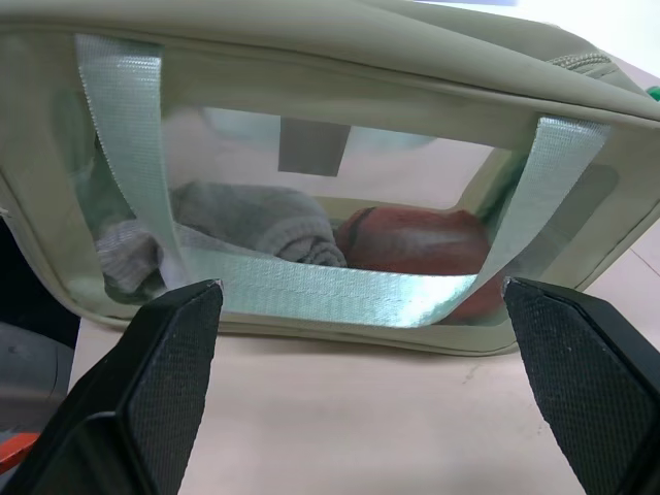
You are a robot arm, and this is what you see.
Operator: From this vantage point, how far off is the spot at (x=347, y=231)?
Robot: Close to 20.3 centimetres.
Operator: How much farther from the camera is the spot at (x=458, y=367) than the spot at (x=572, y=224)?
Robot: Close to 6.5 centimetres.
Operator: Need depth of the spot at (x=197, y=258) from the camera.
Robot: Depth: 17.9 centimetres.
Operator: From the spot at (x=21, y=112), how far is the spot at (x=572, y=224)?
Robot: About 19.6 centimetres, straight-line.
Operator: For this image, is the spot at (x=88, y=350) less than 44 centimetres away from the camera? (yes/no)
Robot: Yes
Operator: For the spot at (x=624, y=340) and the spot at (x=21, y=112), whose distance to the camera is larger?
Robot: The more distant is the spot at (x=21, y=112).
